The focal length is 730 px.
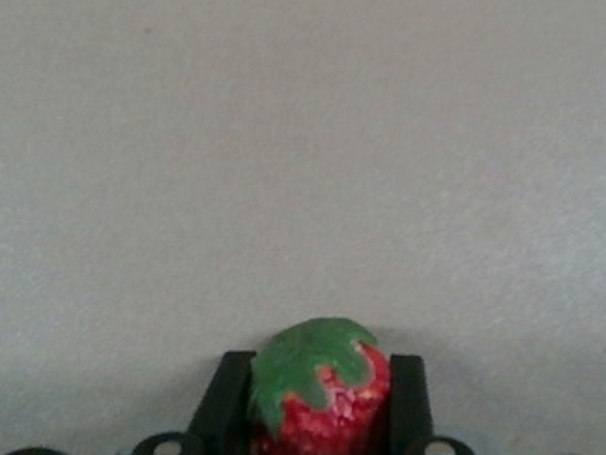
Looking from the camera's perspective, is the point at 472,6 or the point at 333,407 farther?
the point at 472,6

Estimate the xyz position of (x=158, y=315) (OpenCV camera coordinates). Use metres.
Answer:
(-0.033, 0.020, 0.172)

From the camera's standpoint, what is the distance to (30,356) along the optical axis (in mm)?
171

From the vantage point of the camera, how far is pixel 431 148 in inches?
6.96

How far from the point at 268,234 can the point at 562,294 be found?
2.81 inches

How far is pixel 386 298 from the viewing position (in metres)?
0.17

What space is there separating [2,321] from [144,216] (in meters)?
0.04

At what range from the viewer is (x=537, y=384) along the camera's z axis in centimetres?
16.8

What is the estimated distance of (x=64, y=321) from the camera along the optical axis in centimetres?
17.2

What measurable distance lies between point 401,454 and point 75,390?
0.08 metres

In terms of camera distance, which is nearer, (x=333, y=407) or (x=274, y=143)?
(x=333, y=407)

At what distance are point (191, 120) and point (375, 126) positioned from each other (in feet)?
0.15

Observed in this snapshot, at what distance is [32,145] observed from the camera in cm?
17.8

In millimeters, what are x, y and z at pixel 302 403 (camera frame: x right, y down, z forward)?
(0, 31, 135)

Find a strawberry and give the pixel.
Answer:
(318, 414)

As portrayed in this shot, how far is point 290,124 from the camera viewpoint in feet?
0.58

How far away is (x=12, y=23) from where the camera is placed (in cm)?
18.3
